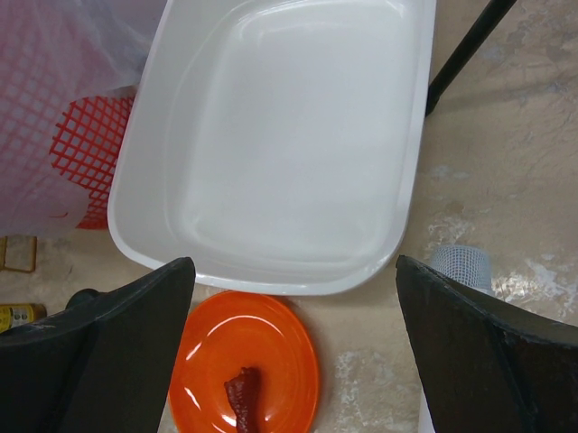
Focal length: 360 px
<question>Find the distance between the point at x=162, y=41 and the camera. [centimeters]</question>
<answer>37.5 cm</answer>
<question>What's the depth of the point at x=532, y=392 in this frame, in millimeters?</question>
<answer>63 mm</answer>
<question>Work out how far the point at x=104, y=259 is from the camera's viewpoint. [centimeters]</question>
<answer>42.6 cm</answer>
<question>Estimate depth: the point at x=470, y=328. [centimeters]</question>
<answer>8.6 cm</answer>
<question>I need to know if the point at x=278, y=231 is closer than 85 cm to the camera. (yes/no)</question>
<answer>Yes</answer>
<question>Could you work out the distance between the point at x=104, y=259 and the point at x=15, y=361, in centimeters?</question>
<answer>41.4 cm</answer>
